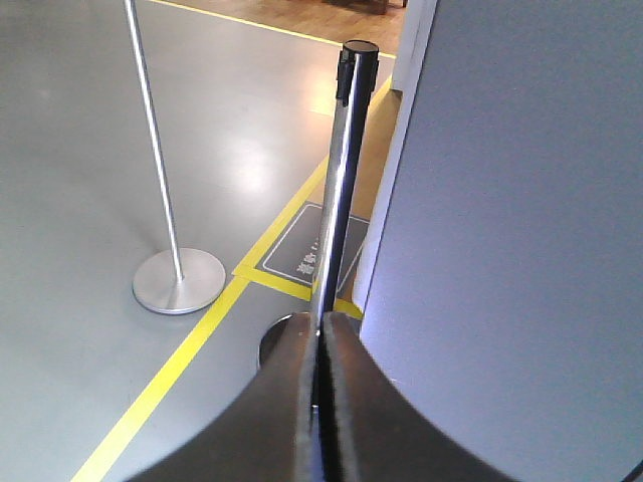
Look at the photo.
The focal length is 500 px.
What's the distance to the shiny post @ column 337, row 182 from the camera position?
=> 0.973m
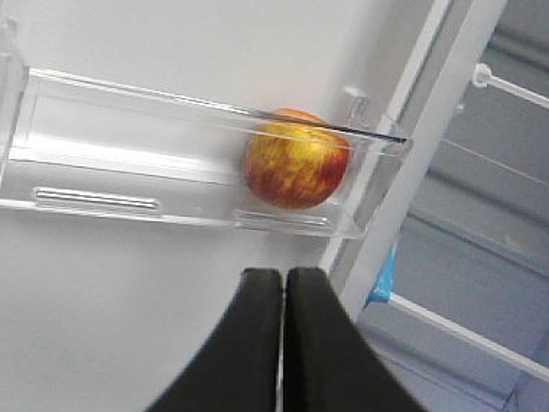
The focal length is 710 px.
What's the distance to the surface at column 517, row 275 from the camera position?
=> 1.229m
